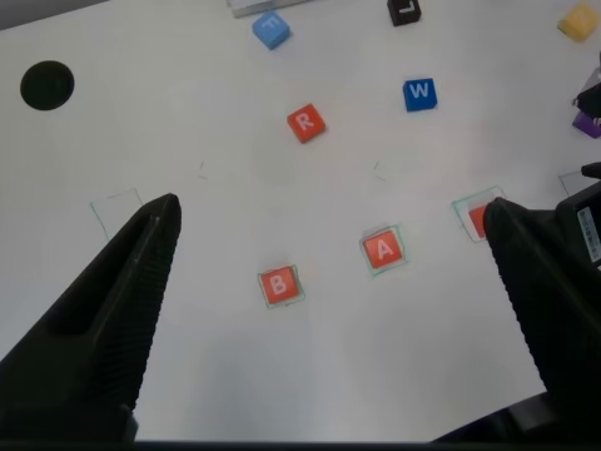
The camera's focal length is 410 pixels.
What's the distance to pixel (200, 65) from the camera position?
44.7 centimetres
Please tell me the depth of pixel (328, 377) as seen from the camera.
39.7 centimetres
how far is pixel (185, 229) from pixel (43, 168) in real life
16.9 centimetres
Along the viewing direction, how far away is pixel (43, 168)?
42.6 centimetres
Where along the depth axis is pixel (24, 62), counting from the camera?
44.4 centimetres
